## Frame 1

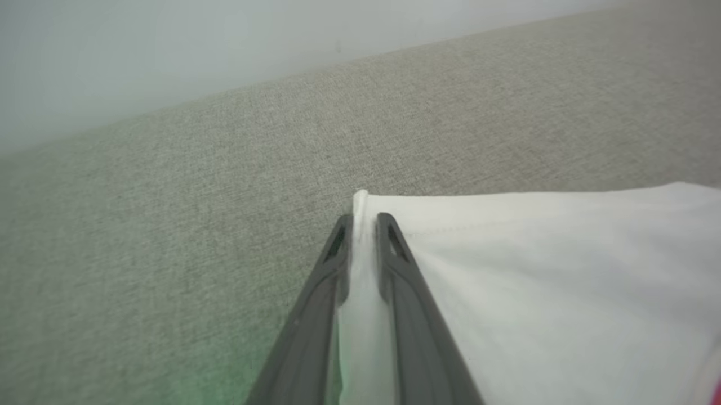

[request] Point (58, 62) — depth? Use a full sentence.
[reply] The range from the camera to point (58, 62) is 193 mm.
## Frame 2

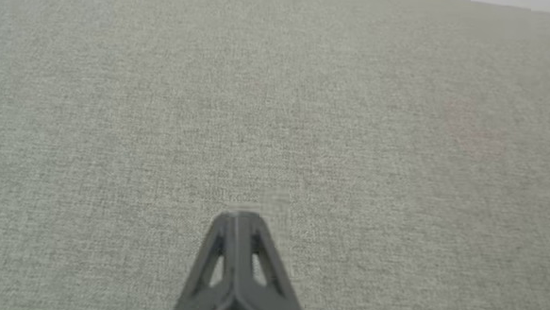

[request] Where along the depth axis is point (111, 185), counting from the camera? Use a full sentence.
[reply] From the look of it, point (111, 185) is 173 mm from the camera.
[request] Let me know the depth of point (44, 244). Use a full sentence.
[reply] The z-distance from the camera to point (44, 244) is 150 mm.
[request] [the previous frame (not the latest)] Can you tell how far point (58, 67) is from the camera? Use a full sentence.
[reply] Seen from the camera, point (58, 67) lies at a depth of 195 mm.
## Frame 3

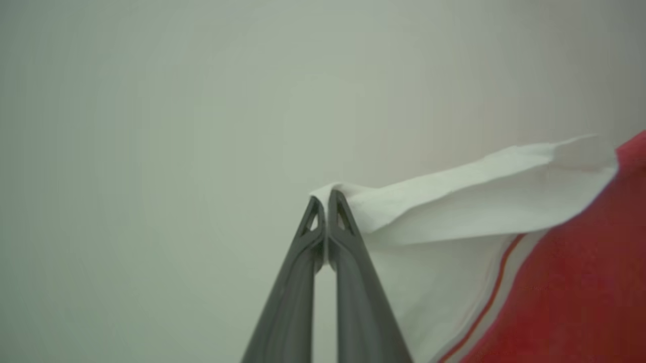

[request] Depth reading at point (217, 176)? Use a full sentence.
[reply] Point (217, 176) sits 330 mm from the camera.
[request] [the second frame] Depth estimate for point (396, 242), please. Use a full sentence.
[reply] Point (396, 242) has a depth from the camera of 175 mm.
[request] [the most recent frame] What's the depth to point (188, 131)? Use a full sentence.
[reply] The camera sees point (188, 131) at a depth of 324 mm.
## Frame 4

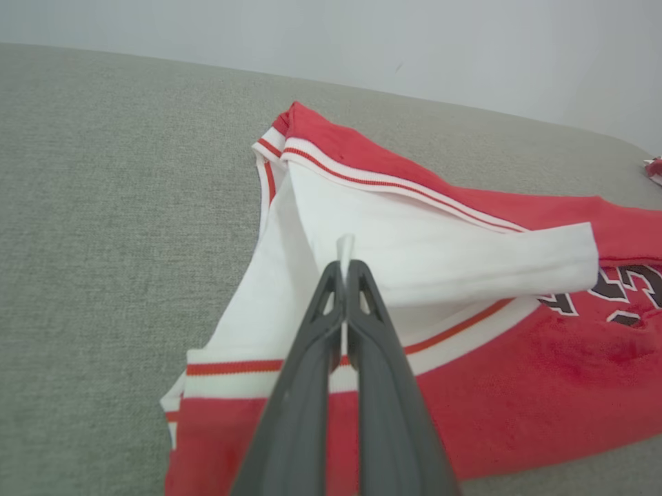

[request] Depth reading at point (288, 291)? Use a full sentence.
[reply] From the lens, point (288, 291) is about 145 mm away.
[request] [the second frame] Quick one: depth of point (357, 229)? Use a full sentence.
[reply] The camera is separated from point (357, 229) by 177 mm.
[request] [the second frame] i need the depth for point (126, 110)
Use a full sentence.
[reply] The estimated depth of point (126, 110) from the camera is 206 mm.
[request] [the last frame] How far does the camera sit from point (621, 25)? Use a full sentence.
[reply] The camera sees point (621, 25) at a depth of 563 mm.
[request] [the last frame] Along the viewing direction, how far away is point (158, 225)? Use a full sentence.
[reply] The distance from the camera to point (158, 225) is 159 mm.
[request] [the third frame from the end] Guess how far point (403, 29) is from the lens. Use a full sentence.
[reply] The depth at point (403, 29) is 313 mm.
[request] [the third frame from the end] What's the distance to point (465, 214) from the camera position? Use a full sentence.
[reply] The distance between the camera and point (465, 214) comes out to 192 mm.
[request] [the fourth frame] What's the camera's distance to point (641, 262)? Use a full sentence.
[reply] The range from the camera to point (641, 262) is 208 mm.
